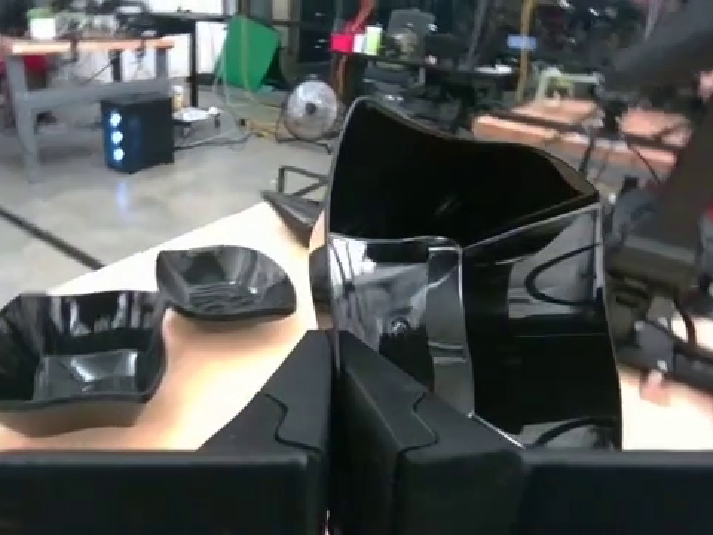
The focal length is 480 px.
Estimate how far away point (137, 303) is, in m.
0.275
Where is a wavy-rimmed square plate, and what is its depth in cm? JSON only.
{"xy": [70, 352], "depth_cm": 26.0}
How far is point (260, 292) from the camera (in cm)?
31.2
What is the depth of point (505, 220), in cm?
13.5
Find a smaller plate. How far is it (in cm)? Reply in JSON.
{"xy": [228, 283], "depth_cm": 32.8}
